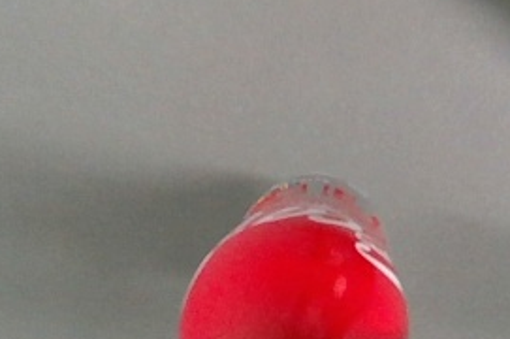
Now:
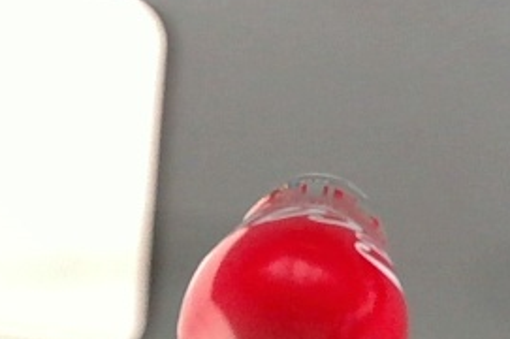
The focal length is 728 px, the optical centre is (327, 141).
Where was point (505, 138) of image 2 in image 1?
[214, 87]
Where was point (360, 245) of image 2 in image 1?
moved
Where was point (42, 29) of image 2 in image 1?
out of view
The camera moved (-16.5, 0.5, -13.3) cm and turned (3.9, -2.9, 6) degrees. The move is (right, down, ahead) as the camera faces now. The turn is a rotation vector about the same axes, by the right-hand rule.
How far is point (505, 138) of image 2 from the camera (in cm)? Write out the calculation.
Same point in image 1: (214, 87)
Lens distortion: small
Corrected for the turn = (214, 87) rotated by (-3.9, 2.9, -6) degrees = (249, 147)
Parallax in x = 249 - 505 = -256 px
Pixels from centre = 249 - 327 = -78 px
Depth = (focal length * move right - pixels from centre * move ahead) / parallax = (728 * (-16.5) - (-78) * (-13.3)) / (-256) = (-12012 - 1037.4) / (-256) = -13049.4 / (-256) = 51.0 cm
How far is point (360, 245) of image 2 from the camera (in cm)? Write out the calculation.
Same point in image 1: it moved, so can't triangulate
Depth by eye ≈ 16.8 cm
